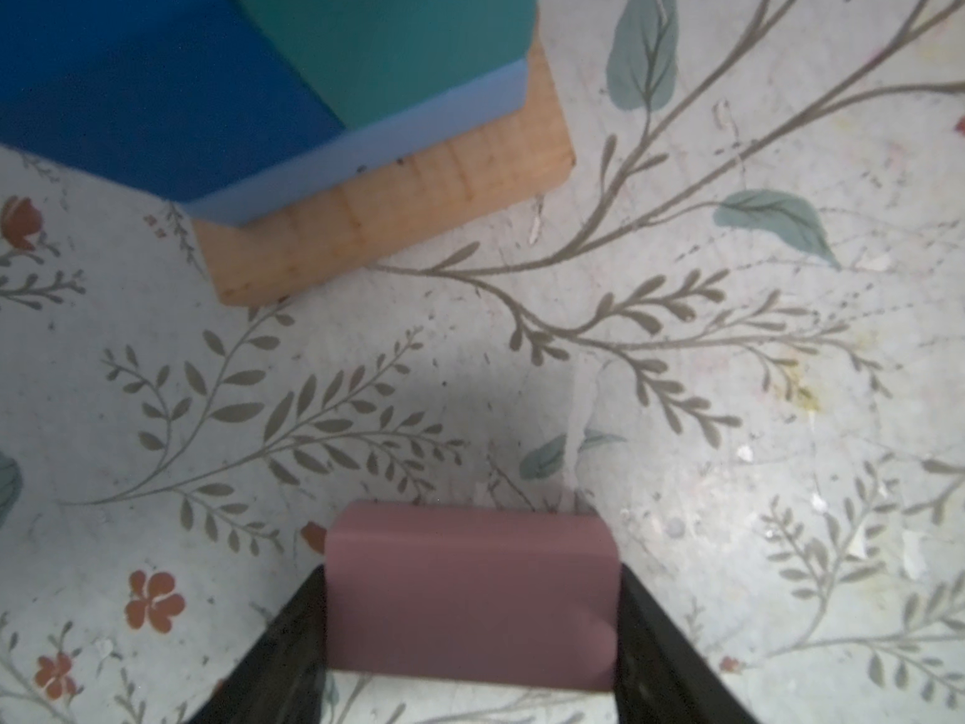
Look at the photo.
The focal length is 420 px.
1. in the photo, does the pink block at (462, 594) have to go down or up to get to the dark blue block at (111, 72)?
up
2. If the dark blue block at (111, 72) stays put, which way does the pink block at (462, 594) go to reach it, right or left?
left
3. What is the depth of the dark blue block at (111, 72) relative to the pink block at (462, 594), as seen from the camera: closer or farther?
closer
